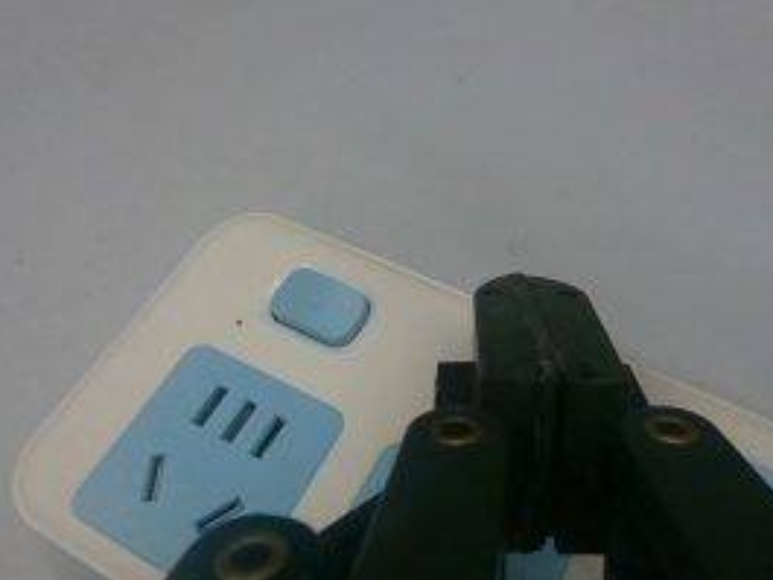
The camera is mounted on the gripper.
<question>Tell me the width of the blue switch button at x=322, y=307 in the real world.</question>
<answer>Measured across, the blue switch button at x=322, y=307 comes to 11 mm.</answer>
